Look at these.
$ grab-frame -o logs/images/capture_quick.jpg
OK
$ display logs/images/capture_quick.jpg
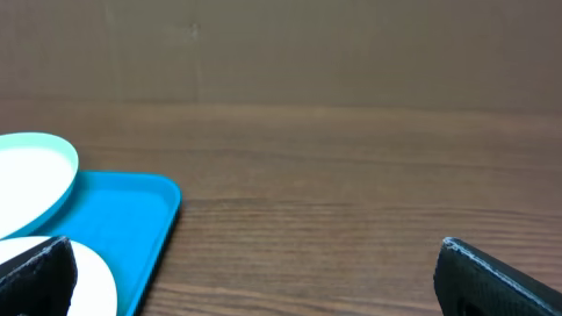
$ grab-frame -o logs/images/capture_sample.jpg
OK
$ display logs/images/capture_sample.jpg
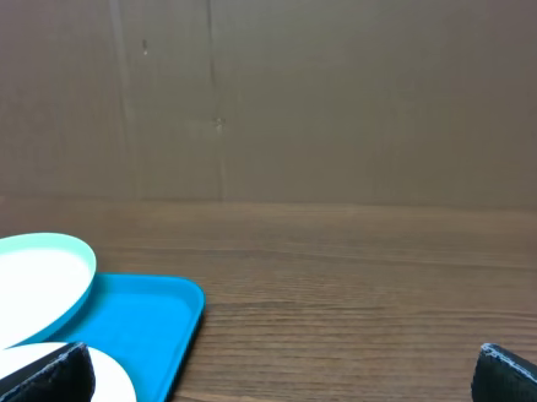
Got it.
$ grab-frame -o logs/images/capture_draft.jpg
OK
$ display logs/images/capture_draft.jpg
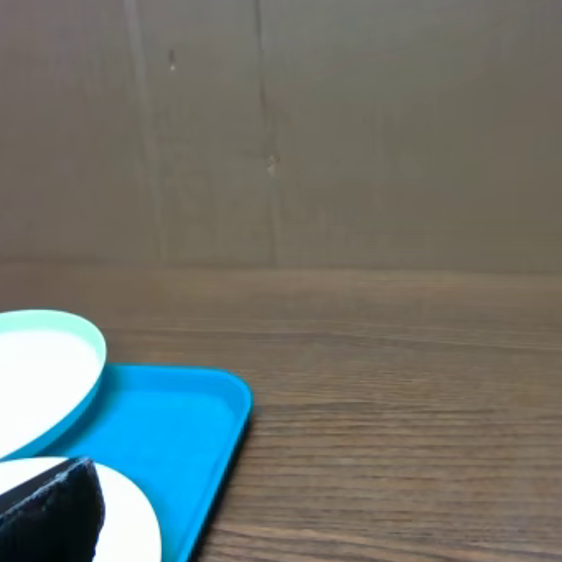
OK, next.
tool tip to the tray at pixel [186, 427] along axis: 0.232 m
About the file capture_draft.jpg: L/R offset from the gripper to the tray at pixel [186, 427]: left by 0.121 m
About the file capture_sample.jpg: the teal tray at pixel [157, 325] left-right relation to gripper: left
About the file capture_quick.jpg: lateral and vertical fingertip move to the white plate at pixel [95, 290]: left by 0.119 m, down by 0.162 m
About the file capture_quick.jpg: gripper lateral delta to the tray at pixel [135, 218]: left by 0.119 m
